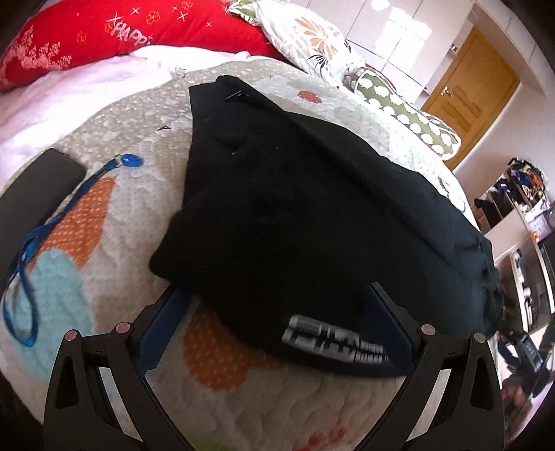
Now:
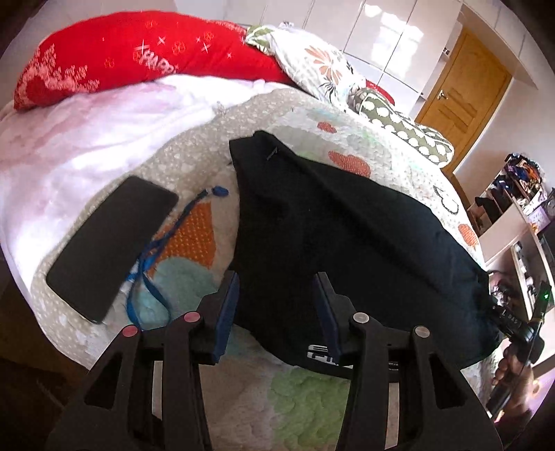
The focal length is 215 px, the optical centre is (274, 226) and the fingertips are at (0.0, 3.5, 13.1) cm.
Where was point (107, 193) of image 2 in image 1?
[23, 170]
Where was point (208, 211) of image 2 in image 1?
[110, 187]
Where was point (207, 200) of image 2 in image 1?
[115, 173]
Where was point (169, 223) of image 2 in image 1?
[66, 203]
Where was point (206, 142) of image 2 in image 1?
[145, 106]
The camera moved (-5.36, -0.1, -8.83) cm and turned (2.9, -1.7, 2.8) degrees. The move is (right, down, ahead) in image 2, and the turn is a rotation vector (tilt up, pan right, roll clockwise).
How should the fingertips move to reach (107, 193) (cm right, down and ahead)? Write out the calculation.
Match in image 1: (23, 170)
Lens distortion: too large to triangulate
Estimated depth ~ 18.4 cm
Right of the camera ~ -18.6 cm
Down from the camera ~ -3.8 cm
Offset = (right, down, depth) - fingertips = (-18.6, -3.8, 18.4) - (0.0, 3.5, 13.1) = (-18.6, -7.3, 5.3) cm
Is that point where the fingertips would close? no
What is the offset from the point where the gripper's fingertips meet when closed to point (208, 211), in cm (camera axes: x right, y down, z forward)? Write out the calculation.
Match in image 1: (110, 187)
Lens distortion: too large to triangulate
Estimated depth ~ 21.8 cm
Right of the camera ~ -7.0 cm
Down from the camera ~ -1.7 cm
Offset = (right, down, depth) - fingertips = (-7.0, -1.7, 21.8) - (0.0, 3.5, 13.1) = (-7.0, -5.2, 8.7) cm
Is that point where the fingertips would close? no
